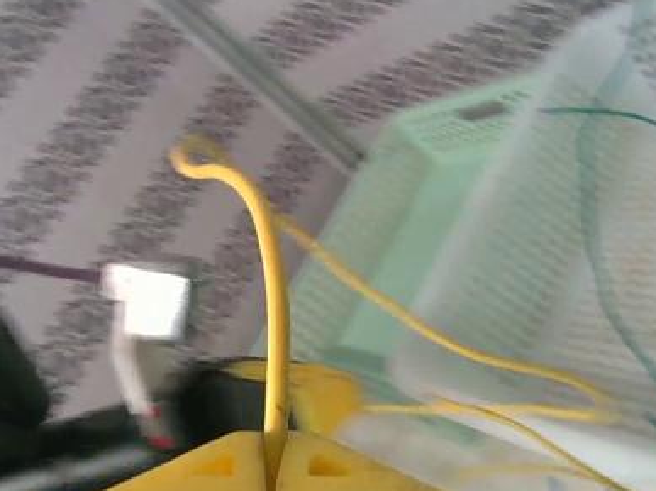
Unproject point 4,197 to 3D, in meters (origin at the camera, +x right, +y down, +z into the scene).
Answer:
(-0.384, -0.057, 0.757)

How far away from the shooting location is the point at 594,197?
54.8 centimetres

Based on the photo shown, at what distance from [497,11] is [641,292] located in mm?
341

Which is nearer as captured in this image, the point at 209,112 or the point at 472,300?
the point at 472,300

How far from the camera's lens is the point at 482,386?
1.627ft

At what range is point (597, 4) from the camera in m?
0.627

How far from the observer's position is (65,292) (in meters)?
0.792

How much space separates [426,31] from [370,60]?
4.07 inches

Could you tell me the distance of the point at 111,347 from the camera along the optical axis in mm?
819

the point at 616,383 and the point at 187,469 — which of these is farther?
the point at 616,383

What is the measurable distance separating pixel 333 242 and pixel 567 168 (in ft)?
0.901

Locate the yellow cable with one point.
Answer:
(272, 344)

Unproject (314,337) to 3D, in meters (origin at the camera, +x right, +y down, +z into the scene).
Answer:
(-0.016, 0.099, 0.725)

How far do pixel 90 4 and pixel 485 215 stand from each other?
60.3cm

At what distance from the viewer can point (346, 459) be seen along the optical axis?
3.23 inches

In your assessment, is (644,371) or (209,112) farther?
(209,112)

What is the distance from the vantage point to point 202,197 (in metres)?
0.902

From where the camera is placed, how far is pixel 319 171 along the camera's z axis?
3.320 feet
